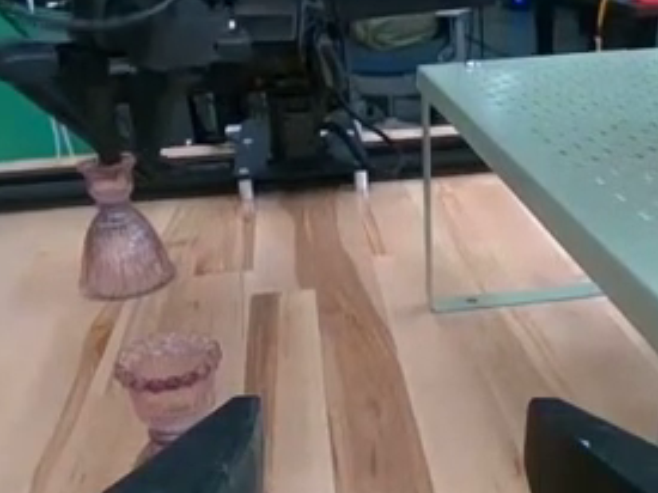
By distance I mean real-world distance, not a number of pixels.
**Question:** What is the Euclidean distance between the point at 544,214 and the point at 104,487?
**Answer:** about 9.5 in

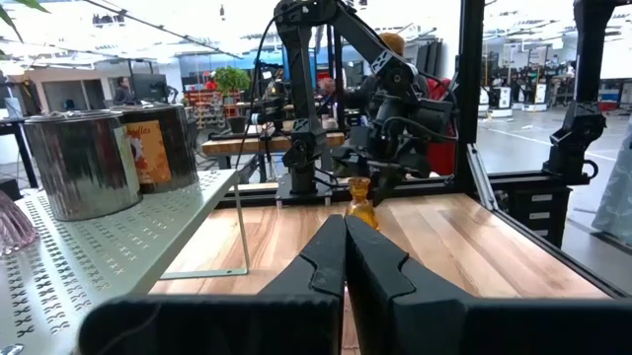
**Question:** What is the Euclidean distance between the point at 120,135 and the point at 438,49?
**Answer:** about 140.1 in

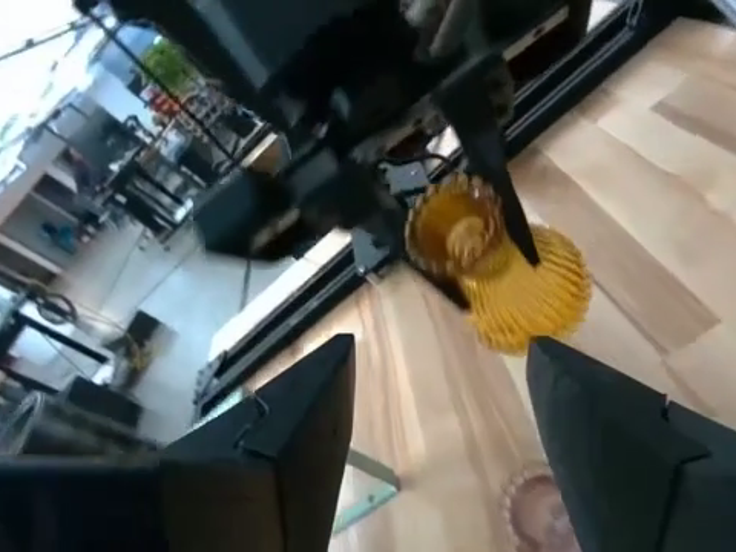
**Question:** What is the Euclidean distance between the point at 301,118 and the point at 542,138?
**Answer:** about 15.9 in

